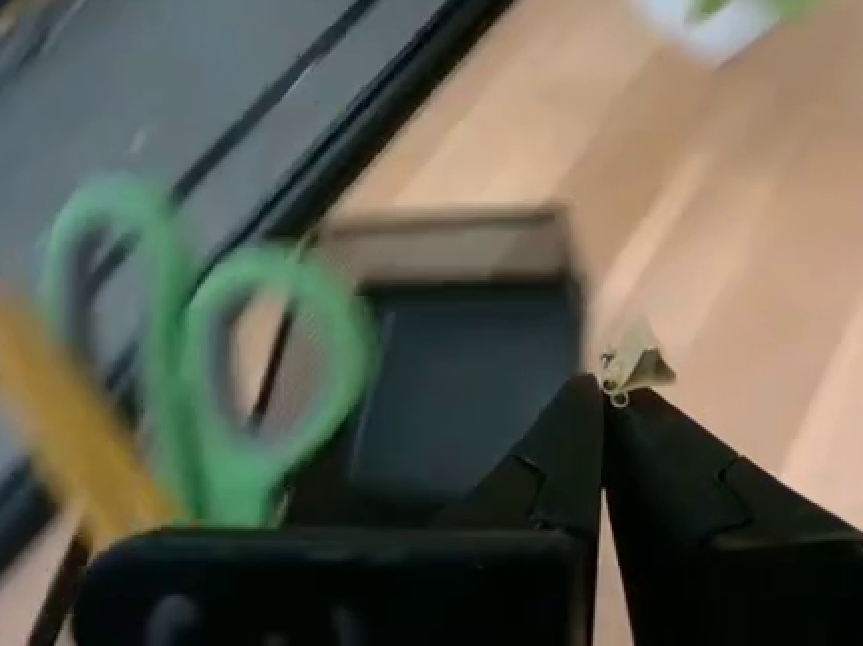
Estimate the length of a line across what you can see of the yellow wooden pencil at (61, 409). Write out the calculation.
Actual size ≈ 1.9 cm
Opposite edges: (22, 434), (96, 387)
Size in pixels = √((96 - 22)² + (434 - 387)²) = 88 px
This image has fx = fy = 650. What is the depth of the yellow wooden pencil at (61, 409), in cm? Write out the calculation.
Depth = focal length · actual size / size in pixels = 650 · 1.9 / 88 = 14.0 cm
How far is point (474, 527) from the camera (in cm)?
5.8
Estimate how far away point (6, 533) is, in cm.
25.5
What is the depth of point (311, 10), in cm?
203.1
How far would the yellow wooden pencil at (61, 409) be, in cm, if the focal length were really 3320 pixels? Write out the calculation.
Depth = focal length · actual size / size in pixels = 3320 · 1.9 / 88 = 71.7 cm
